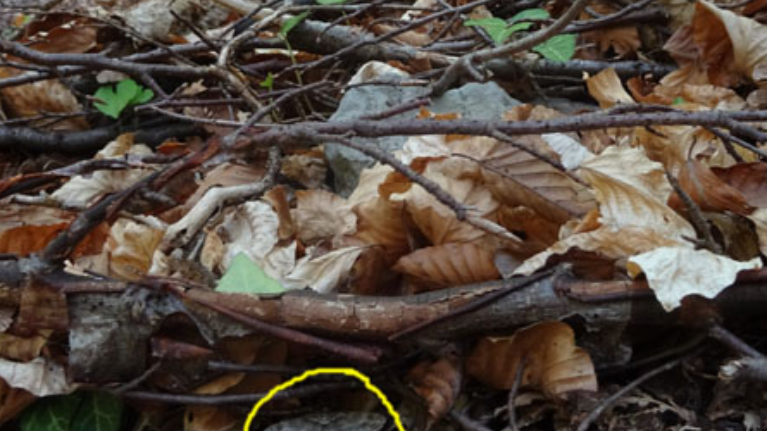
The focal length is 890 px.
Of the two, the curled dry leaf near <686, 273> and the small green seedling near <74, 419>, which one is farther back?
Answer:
the small green seedling
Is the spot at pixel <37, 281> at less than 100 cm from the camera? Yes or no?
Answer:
yes
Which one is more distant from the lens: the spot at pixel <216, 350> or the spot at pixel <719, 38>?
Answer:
the spot at pixel <719, 38>
